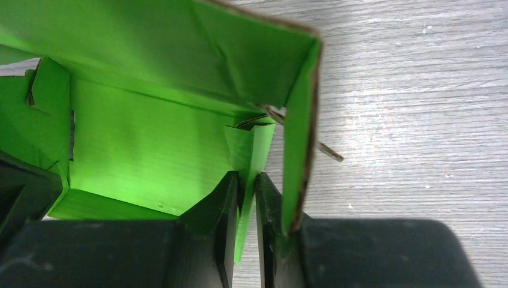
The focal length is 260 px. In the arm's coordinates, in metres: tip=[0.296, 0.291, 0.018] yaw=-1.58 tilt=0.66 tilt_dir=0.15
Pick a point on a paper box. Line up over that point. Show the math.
Paper box: at (159, 72)
Going straight down, the gripper lands at: (245, 178)
Gap right in the image ~ -0.042 m
Gap up in the image ~ 0.059 m
Image right, in the arm's axes = (cos(yaw), sin(yaw)) = (cos(-1.58), sin(-1.58)) = (-0.009, -1.000)
Image up, in the arm's axes = (-sin(yaw), cos(yaw)) = (1.000, -0.009)
Move = gap right * image right + gap up * image up = -0.042 * (-0.009, -1.000) + 0.059 * (1.000, -0.009) = (0.059, 0.041) m
Target = tip + move = (0.296, 0.291) + (0.059, 0.041) = (0.355, 0.332) m
Length of the move = sqrt(0.059**2 + 0.041**2) = 0.072 m
Already lined up (within 0.02 m)? 0.072 >= 0.02, so no
